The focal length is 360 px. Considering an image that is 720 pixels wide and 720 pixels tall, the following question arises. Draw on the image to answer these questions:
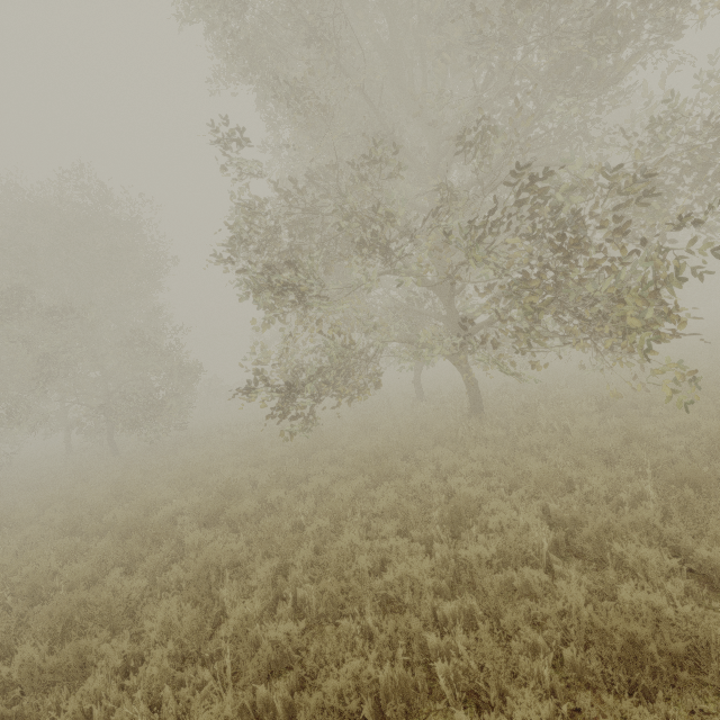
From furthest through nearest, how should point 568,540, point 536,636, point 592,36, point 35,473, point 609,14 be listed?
1. point 35,473
2. point 609,14
3. point 592,36
4. point 568,540
5. point 536,636

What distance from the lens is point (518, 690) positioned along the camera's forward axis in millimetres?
3055

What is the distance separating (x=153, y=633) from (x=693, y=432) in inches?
386

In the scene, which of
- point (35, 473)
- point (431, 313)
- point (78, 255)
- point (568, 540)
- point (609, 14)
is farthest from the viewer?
point (35, 473)

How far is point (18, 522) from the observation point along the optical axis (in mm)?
10711

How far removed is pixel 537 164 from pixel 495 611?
34.1 feet

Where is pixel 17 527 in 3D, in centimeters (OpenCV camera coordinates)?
(-991, 483, 1041)

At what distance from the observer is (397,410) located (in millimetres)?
16328

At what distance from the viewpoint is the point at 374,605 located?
4.53 metres

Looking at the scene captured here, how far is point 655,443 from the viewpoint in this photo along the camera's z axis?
7031 millimetres

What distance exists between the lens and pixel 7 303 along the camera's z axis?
1412 centimetres

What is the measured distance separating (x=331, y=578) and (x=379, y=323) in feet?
20.0

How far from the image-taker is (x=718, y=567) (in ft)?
12.8

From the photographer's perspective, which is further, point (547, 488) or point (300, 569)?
point (547, 488)

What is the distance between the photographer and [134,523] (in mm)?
8062

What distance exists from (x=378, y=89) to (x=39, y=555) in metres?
15.9

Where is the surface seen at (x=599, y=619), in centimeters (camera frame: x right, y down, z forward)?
(210, 228, 316)

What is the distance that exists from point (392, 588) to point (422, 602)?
1.98ft

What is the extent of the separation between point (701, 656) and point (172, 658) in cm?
554

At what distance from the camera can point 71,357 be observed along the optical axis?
653 inches

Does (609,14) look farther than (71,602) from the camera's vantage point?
Yes
